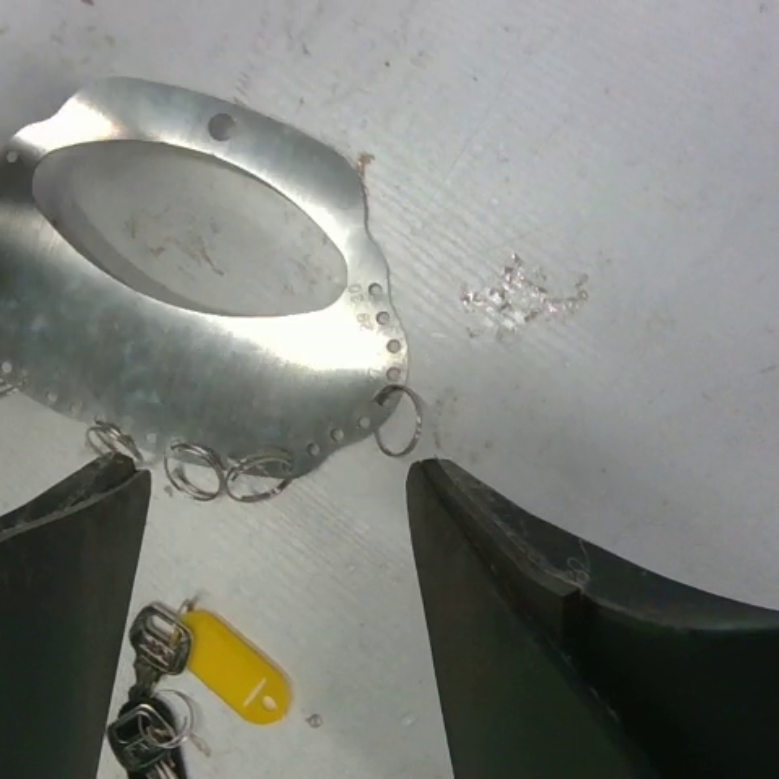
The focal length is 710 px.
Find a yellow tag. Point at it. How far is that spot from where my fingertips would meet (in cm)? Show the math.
Where the fingertips would meet: pixel (272, 474), depth ≈ 14.9 cm
Yellow tag: pixel (228, 661), depth ≈ 24.8 cm
Forward = object depth - fingertip depth = 24.8 - 14.9 = 9.9 cm
Right of the fingertips ≈ -1.8 cm
Down from the fingertips ≈ 7.8 cm
Total distance = sqrt(forward^2 + right^2 + down^2) = sqrt(9.9^2 + (-1.8)^2 + 7.8^2) = 12.7 cm
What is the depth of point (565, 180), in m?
0.217
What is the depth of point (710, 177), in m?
0.207
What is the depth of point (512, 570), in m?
0.085
